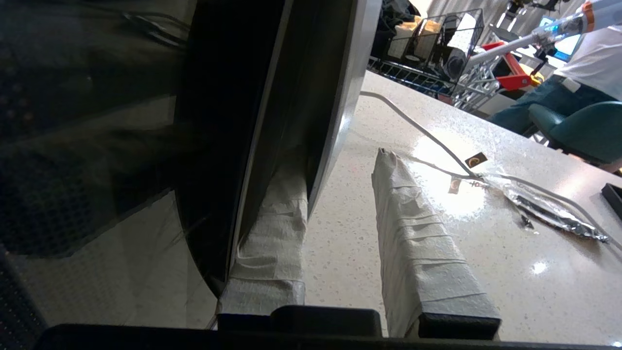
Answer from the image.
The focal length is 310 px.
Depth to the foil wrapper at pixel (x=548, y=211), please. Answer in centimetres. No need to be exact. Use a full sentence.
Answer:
As far as I can tell, the foil wrapper at pixel (x=548, y=211) is 46 centimetres from the camera.
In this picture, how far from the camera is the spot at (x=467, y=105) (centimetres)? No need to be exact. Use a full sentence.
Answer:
The distance between the lens and the spot at (x=467, y=105) is 104 centimetres.
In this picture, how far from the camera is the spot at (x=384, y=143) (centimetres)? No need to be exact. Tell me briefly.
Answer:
The spot at (x=384, y=143) sits 47 centimetres from the camera.
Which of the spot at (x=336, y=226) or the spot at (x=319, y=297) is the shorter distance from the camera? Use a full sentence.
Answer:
Between the spot at (x=319, y=297) and the spot at (x=336, y=226), the nearer to the camera turns out to be the spot at (x=319, y=297).
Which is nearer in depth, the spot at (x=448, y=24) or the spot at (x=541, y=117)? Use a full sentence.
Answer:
When the spot at (x=448, y=24) and the spot at (x=541, y=117) are compared by distance to the camera, the closer is the spot at (x=448, y=24).
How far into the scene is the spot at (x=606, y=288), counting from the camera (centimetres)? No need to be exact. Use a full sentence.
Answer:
The camera's distance to the spot at (x=606, y=288) comes out to 38 centimetres.
